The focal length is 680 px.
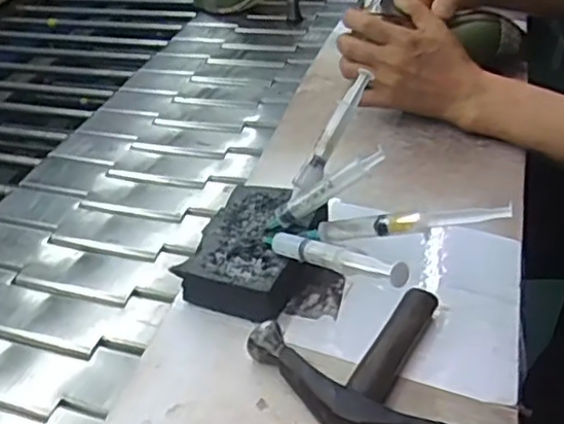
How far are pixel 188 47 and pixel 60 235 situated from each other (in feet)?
1.629

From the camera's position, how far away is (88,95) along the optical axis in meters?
0.979

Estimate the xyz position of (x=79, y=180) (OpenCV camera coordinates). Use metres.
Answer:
(-0.240, -0.037, 0.782)

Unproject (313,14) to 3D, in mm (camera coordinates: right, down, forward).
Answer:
(55, -347, 1189)

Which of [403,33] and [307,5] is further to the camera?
[307,5]

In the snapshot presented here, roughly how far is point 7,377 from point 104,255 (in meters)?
0.164

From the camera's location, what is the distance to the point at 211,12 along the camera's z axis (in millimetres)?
1210

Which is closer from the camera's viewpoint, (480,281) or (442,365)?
(442,365)

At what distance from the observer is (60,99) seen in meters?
0.972

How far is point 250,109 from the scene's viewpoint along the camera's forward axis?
0.927 m

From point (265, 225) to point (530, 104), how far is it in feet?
0.969

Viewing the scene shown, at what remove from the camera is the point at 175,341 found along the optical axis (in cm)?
49.9

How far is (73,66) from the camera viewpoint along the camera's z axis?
1079mm

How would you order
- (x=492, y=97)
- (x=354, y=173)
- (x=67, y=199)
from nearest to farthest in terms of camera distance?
(x=354, y=173) → (x=492, y=97) → (x=67, y=199)

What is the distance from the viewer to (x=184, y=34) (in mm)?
1146

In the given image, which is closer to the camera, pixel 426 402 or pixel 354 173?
pixel 426 402

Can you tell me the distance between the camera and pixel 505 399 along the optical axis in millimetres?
459

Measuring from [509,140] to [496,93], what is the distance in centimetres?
4.9

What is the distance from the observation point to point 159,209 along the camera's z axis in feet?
2.418

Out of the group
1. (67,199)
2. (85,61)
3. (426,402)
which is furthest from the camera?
(85,61)

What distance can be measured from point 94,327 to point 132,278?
68 mm

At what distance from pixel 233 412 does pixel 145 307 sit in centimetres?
18.9

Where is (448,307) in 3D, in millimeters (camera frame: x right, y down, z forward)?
(122, 70, 521)
